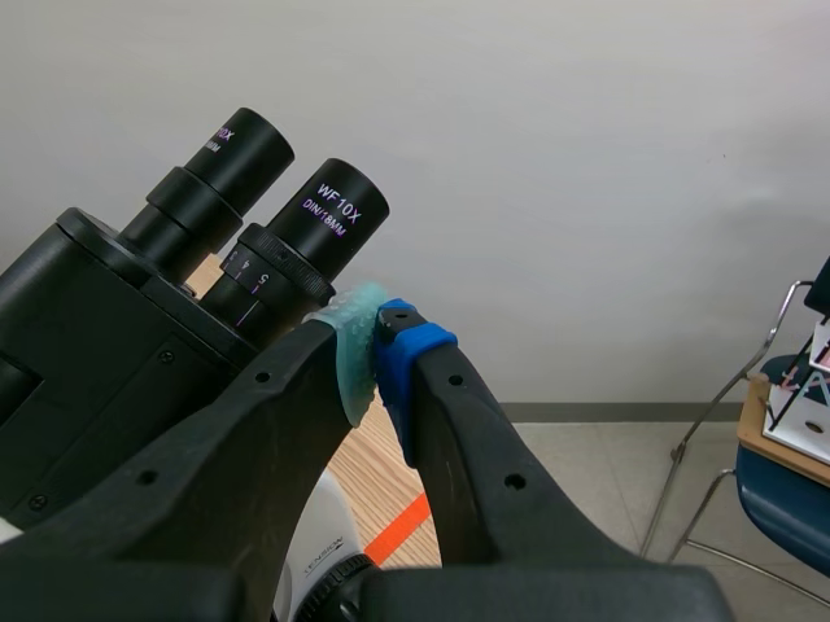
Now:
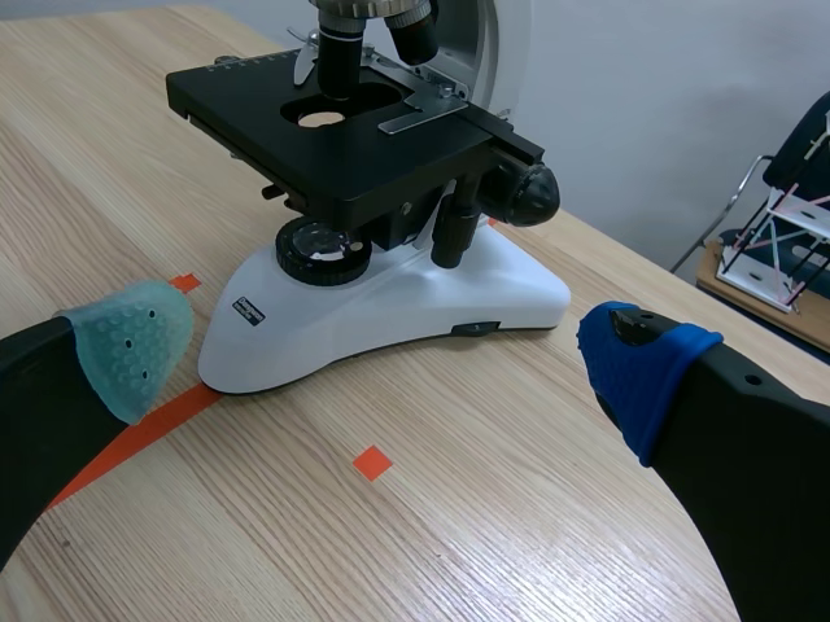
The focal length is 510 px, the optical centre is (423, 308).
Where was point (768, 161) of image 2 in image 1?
[807, 287]
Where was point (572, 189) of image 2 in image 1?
[588, 321]
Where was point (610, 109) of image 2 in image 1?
[614, 241]
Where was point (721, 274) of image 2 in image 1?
[769, 430]
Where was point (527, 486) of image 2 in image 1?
out of view
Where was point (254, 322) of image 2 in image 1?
out of view
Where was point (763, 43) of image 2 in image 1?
[776, 157]
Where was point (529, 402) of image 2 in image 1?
out of view
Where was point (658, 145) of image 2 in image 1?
[676, 269]
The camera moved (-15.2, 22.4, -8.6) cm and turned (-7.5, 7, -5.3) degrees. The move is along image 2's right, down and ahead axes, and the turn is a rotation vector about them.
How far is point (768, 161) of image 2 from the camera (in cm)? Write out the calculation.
Match in image 1: (807, 287)
Lens distortion: small
Corrected for the turn = (807, 287) rotated by (7.5, -7, 5.3) degrees = (723, 254)
Disparity in y = 254 − 161 = 93 px
Pixels from centre = 254 − 308 = -54 px
Depth = (focal length × move down − pixels from centre × move ahead) ÷ disparity = (510 × 22.4 − (-54) × (-8.6)) ÷ 93 = (11424 − 464.4) ÷ 93 = 10959.6 ÷ 93 = 117.8 cm
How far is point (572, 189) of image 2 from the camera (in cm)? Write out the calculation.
Match in image 1: (588, 321)
Lens distortion: small
Corrected for the turn = (588, 321) rotated by (7.5, -7, 5.3) degrees = (523, 267)
Disparity in y = 267 − 189 = 78 px
Pixels from centre = 267 − 308 = -41 px
Depth = (focal length × move down − pixels from centre × move ahead) ÷ disparity = (510 × 22.4 − (-41) × (-8.6)) ÷ 78 = (11424 − 352.6) ÷ 78 = 11071.4 ÷ 78 = 141.9 cm
